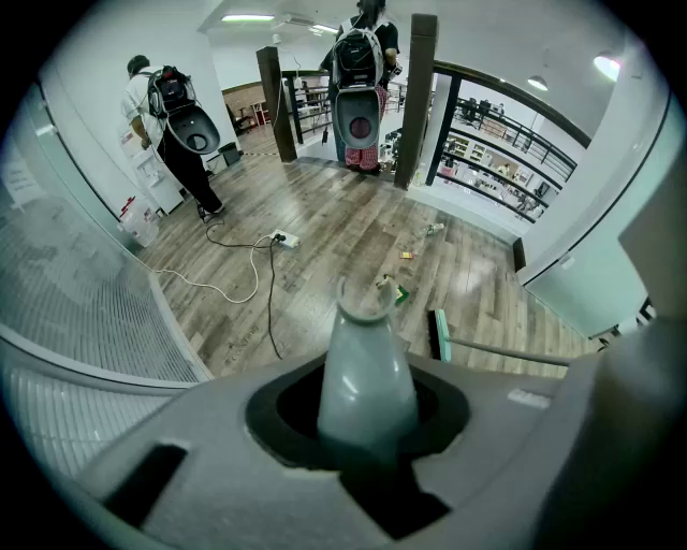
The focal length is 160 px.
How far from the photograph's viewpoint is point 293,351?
0.669m

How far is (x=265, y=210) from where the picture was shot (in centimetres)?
118.8

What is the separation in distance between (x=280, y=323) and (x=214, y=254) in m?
0.788

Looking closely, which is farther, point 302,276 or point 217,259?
point 217,259

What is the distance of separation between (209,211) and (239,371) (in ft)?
4.587

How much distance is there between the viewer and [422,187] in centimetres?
113.8

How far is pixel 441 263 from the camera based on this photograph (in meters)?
0.884

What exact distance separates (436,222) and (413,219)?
17.3 cm

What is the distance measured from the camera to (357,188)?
1.283 m

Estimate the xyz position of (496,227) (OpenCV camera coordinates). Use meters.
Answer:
(1.147, -0.352, 0.963)

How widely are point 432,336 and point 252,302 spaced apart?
921 mm

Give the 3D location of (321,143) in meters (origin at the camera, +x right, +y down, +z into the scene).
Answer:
(-0.340, -1.705, 1.787)

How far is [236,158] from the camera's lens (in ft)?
6.148

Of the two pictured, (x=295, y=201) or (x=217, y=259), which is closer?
(x=217, y=259)

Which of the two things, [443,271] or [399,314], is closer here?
[399,314]

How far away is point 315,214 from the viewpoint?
1.121 m

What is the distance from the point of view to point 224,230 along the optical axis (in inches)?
43.20
